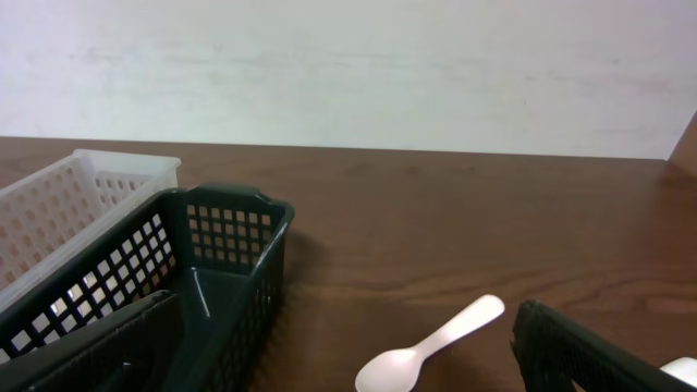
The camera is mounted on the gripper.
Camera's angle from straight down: 59°
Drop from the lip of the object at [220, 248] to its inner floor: 86 mm
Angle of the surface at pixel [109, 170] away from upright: 6°
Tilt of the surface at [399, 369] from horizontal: 6°
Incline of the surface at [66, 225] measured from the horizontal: 90°
